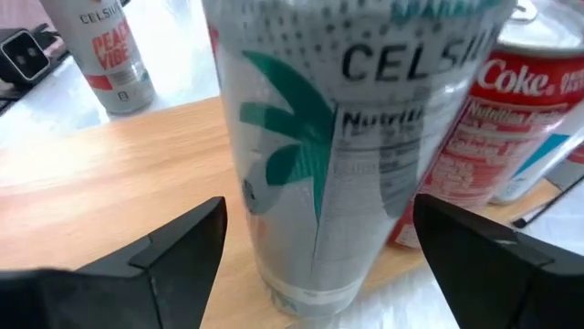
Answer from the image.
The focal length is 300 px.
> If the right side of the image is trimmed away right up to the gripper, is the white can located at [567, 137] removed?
yes
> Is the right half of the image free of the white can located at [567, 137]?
no
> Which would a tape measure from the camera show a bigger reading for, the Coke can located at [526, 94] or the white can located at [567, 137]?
the white can
